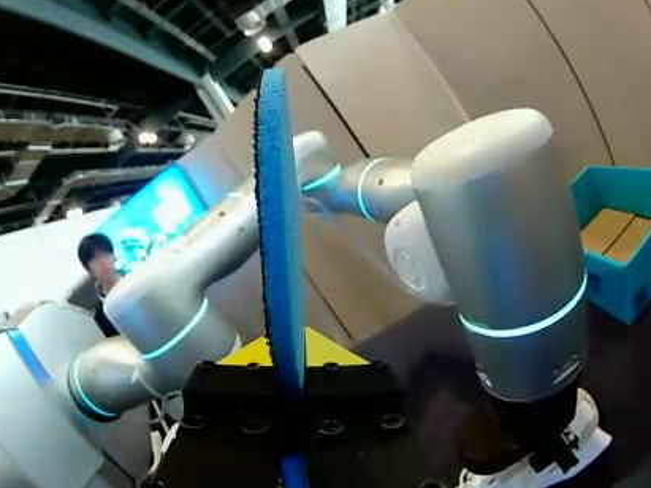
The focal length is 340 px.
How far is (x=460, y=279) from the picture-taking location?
0.18 m

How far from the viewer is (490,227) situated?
153mm

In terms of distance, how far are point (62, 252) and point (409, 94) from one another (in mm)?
3372

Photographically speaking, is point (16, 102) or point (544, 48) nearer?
point (544, 48)

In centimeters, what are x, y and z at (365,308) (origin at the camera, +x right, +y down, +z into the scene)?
(25.1, 40.4, 206.1)

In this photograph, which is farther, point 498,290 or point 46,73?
point 46,73

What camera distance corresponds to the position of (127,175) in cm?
556.4

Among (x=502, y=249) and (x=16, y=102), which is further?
(x=16, y=102)

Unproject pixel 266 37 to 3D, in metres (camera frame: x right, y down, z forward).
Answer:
(-1.028, -3.807, 5.242)

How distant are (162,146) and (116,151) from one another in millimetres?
974

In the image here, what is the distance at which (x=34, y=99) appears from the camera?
3055 mm

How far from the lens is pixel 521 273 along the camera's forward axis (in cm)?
15.5

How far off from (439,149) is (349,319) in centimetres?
207.0

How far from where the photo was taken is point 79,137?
438.8 centimetres

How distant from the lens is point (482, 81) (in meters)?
1.64

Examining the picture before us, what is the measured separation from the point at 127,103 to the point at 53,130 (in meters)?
1.48

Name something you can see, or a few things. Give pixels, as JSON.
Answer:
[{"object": "insole", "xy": [276, 295]}]

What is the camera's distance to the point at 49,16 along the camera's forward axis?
2.04m
